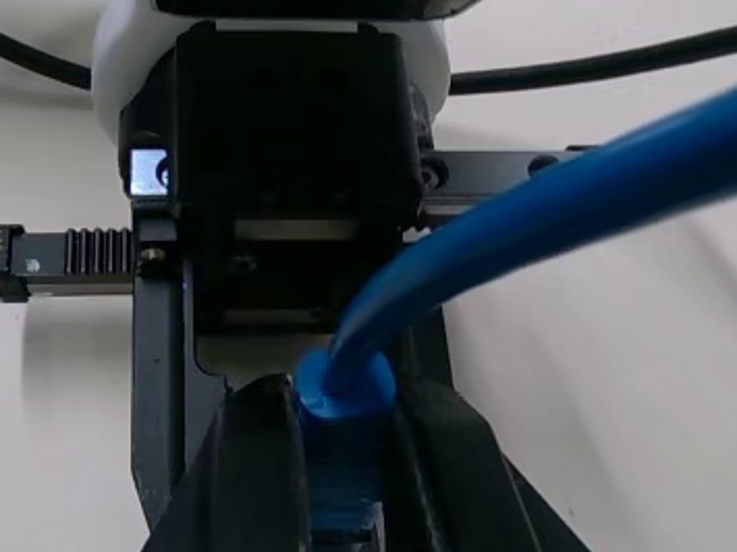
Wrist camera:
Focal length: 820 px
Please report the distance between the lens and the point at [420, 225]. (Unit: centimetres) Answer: About 14.4 cm
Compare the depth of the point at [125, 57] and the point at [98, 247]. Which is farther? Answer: The point at [98, 247]
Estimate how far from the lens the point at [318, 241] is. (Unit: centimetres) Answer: About 12.6 cm
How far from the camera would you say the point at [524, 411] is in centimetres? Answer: About 19.9 cm
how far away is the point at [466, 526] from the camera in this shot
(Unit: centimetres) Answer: About 6.8 cm
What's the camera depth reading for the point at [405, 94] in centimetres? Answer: About 12.8 cm
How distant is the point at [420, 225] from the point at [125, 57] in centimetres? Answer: About 5.7 cm
